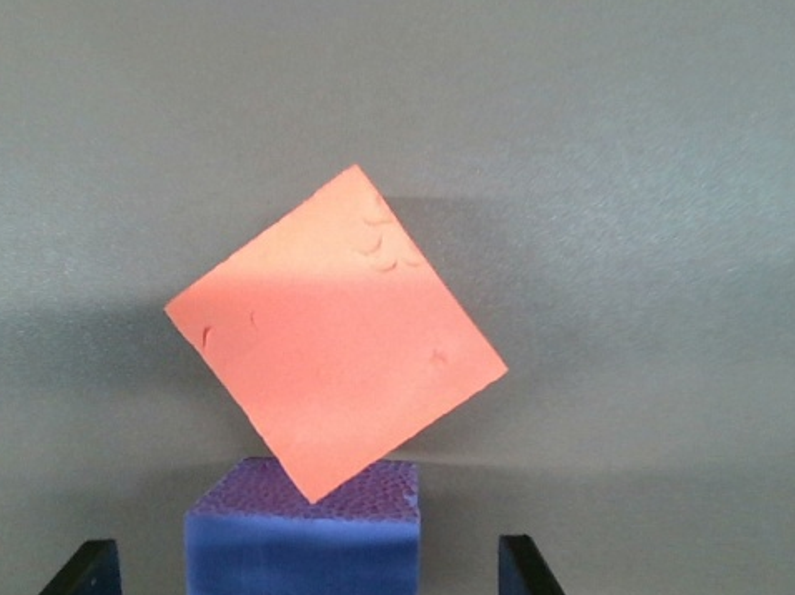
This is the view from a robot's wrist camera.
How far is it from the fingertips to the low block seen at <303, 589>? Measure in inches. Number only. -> 0.4
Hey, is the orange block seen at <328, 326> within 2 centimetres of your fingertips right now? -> no
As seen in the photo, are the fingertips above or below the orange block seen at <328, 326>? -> below
